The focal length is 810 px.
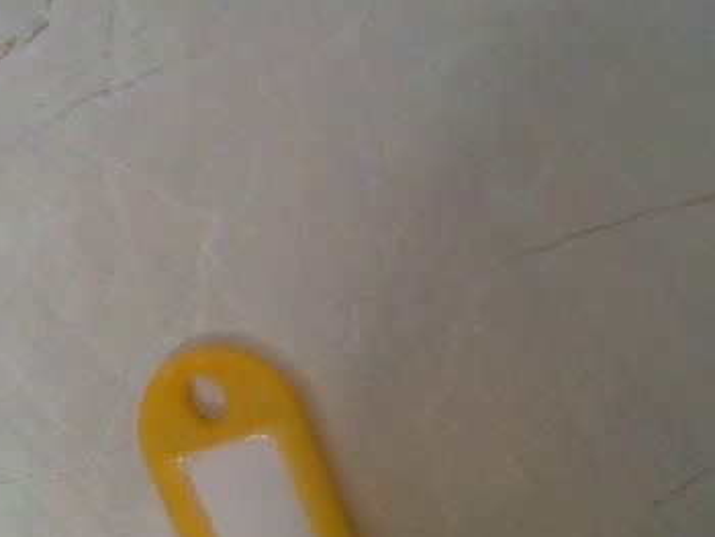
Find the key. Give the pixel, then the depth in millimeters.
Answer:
[256, 505], 94 millimeters

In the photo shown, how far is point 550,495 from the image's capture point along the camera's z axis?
84mm

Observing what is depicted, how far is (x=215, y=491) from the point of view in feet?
0.312

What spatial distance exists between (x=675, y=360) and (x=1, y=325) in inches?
3.12

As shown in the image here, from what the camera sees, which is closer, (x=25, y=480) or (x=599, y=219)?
(x=599, y=219)

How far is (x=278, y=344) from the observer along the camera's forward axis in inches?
3.51

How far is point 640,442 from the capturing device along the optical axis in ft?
0.261

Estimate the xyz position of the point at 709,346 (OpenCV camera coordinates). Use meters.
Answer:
(0.033, 0.007, 0.076)

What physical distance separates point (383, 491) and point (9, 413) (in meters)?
0.052

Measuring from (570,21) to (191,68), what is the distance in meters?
0.038

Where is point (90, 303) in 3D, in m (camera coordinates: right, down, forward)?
(-0.032, 0.004, 0.096)

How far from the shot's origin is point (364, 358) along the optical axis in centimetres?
8.7

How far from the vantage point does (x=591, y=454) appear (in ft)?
0.267

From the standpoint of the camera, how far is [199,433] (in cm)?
9.4

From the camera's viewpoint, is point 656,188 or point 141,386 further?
point 141,386

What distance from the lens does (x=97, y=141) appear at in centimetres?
9.1

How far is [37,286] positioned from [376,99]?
0.048 meters

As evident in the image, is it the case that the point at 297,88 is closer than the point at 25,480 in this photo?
Yes
